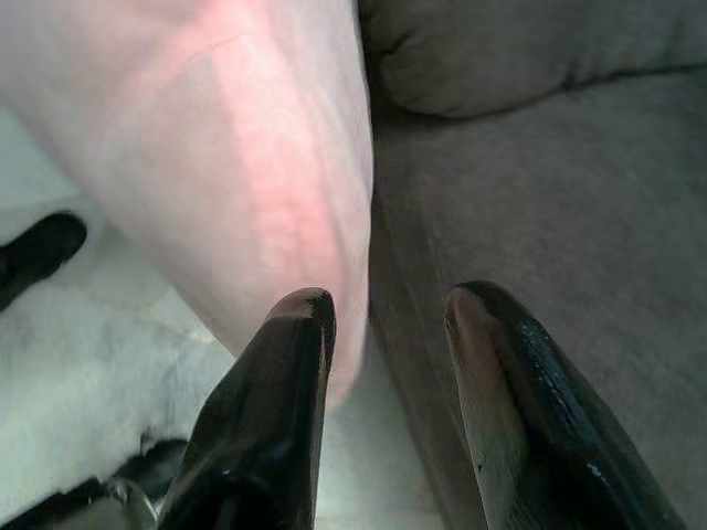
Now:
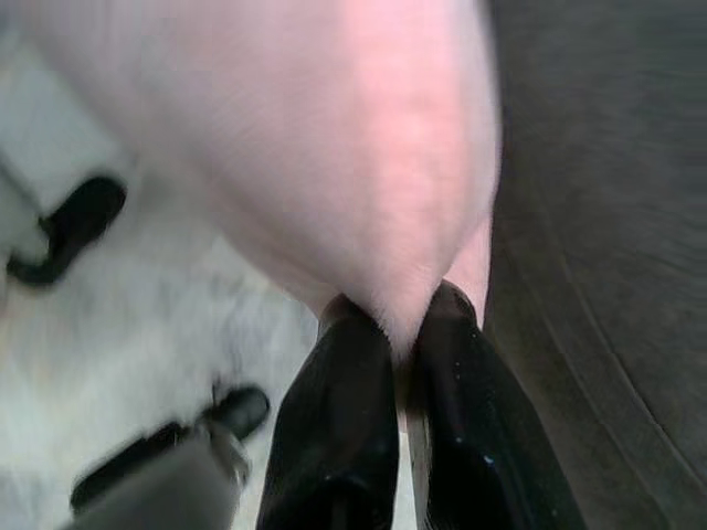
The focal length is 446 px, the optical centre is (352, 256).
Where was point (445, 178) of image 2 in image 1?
moved
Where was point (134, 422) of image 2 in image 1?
[52, 467]
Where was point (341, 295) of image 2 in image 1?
moved
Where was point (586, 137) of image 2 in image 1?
[487, 265]
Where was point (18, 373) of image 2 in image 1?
out of view
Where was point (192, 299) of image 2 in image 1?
[136, 346]
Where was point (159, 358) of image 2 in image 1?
[92, 402]
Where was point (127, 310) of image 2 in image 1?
[67, 350]
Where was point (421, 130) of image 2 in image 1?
moved
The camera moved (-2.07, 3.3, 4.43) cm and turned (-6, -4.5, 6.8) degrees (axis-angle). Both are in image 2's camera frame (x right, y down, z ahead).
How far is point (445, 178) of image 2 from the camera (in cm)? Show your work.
Same point in image 1: it moved, so can't triangulate
Estimated depth ≈ 6.6 cm
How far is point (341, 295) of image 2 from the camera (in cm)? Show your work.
Same point in image 1: it moved, so can't triangulate
Estimated depth ≈ 6.9 cm
